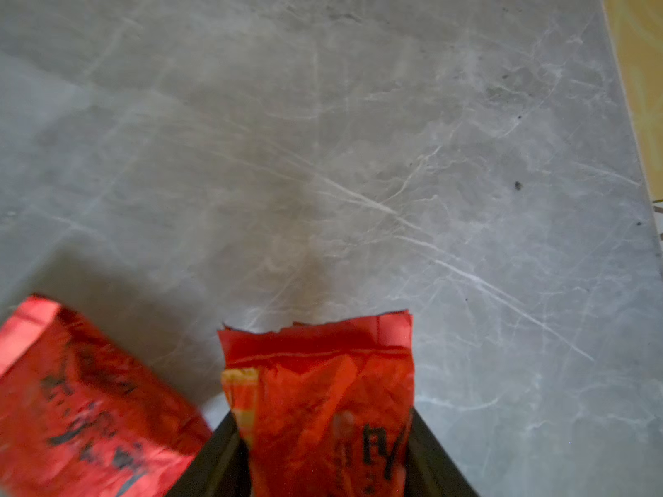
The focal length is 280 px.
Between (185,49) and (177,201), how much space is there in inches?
2.46

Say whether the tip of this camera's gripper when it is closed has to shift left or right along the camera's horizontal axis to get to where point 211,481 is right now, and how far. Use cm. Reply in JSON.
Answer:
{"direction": "left", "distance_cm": 2.4}

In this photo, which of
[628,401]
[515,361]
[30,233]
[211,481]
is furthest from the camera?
[628,401]

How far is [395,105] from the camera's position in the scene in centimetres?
14.2

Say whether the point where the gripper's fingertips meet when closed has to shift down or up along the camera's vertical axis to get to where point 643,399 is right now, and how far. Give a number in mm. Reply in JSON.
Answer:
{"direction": "down", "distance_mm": 40}

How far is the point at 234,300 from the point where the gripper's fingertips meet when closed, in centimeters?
6.1

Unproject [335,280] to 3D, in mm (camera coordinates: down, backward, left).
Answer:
(15, -139, -2)

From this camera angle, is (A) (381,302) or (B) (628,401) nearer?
(A) (381,302)

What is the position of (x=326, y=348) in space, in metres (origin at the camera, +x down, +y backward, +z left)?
(0.025, -0.076, 0.001)

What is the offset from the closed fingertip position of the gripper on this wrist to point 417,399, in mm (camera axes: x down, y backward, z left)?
(24, -57, -50)

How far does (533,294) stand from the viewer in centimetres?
16.5

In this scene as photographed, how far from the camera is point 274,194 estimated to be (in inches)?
5.15

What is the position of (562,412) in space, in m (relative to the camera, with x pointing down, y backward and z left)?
(0.092, -0.174, -0.138)

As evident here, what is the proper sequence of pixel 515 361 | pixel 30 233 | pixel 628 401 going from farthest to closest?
pixel 628 401
pixel 515 361
pixel 30 233

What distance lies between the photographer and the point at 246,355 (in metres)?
0.074

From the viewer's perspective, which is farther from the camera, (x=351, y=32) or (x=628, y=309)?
(x=628, y=309)

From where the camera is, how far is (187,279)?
0.407 feet

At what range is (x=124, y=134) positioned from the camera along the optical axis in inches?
4.59

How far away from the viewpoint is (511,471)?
6.63 inches

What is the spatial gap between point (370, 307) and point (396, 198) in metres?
0.053

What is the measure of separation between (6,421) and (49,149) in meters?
0.097

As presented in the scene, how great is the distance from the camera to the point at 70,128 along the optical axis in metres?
0.112

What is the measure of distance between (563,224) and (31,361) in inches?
10.11

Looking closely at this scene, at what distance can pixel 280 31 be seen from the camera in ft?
0.422

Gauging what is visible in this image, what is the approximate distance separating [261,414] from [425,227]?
0.114 meters

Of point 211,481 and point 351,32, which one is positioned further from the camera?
point 351,32

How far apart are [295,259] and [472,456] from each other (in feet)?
0.478
